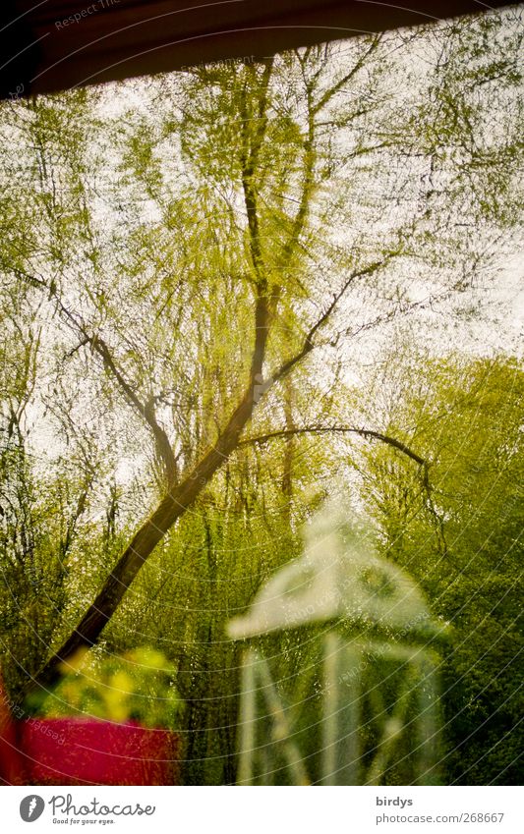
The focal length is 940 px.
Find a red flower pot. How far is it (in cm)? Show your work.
Position in the image: (97, 752)
Endpoints: (21, 747), (176, 758)
Span in the image = sqrt((176 - 21)**2 + (758 - 747)**2) = 155 px
Real span ~ 13.7 cm
Depth = focal length * real span / span in the image = 940 * 13.7 / 155 = 83.1 cm
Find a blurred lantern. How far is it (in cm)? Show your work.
Position in the image: (339, 670)
Endpoints: (337, 513), (339, 784)
Span in the image = sqrt((339 - 337)**2 + (784 - 513)**2) = 271 px
Real span ~ 23.4 cm
Depth = focal length * real span / span in the image = 940 * 23.4 / 271 = 81.2 cm
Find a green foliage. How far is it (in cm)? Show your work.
Position in the image: (114, 690)
Endpoints: (29, 697), (175, 688)
Span in the image = sqrt((175 - 29)**2 + (697 - 688)**2) = 146 px
Real span ~ 12.9 cm
Depth = focal length * real span / span in the image = 940 * 12.9 / 146 = 83.1 cm
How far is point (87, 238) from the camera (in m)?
0.893
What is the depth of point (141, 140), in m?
0.893
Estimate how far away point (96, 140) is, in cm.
90.0
